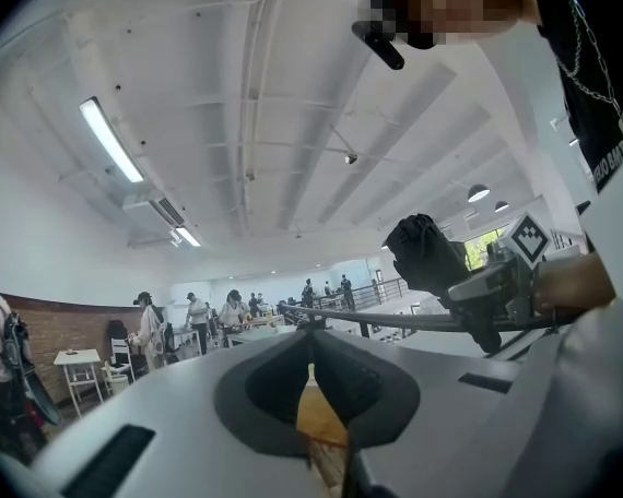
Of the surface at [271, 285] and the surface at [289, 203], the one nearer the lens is the surface at [289, 203].
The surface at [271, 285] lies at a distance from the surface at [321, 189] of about 3.08 m.
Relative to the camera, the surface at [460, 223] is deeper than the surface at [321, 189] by 0.71 m.
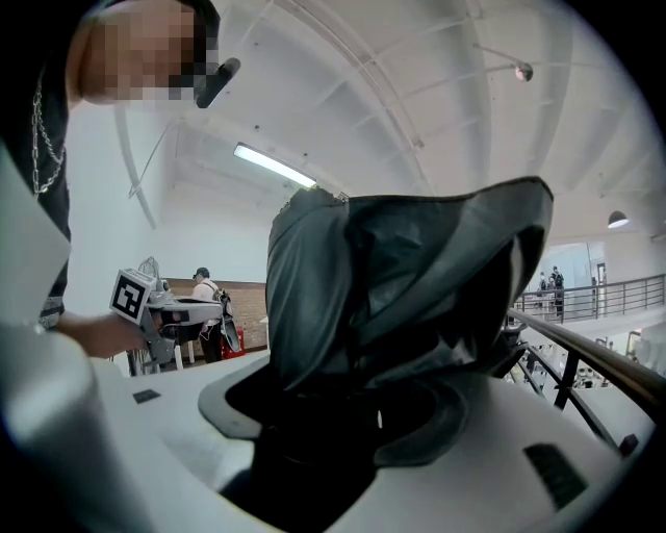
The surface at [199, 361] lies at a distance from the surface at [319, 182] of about 3.35 m.
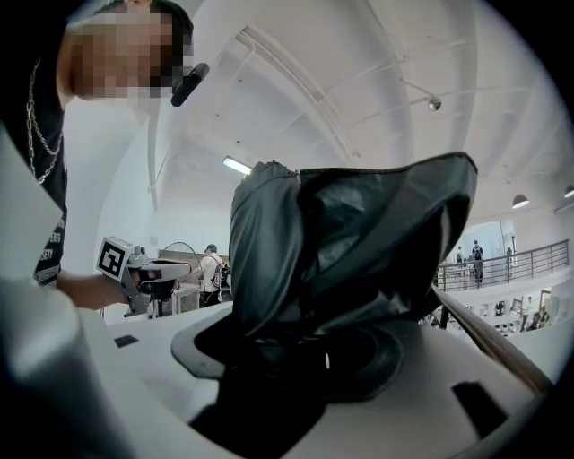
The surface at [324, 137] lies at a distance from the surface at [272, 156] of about 0.99 m.
